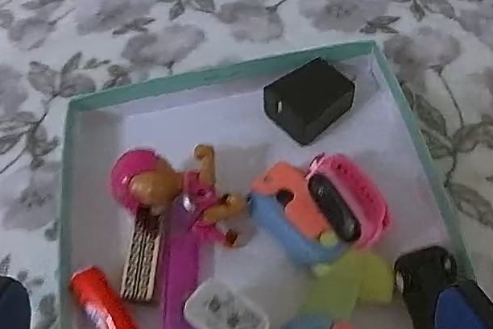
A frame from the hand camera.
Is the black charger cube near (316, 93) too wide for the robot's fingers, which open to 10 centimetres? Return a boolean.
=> false
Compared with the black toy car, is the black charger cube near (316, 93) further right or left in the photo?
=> left
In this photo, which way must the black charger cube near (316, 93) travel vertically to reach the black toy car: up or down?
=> down
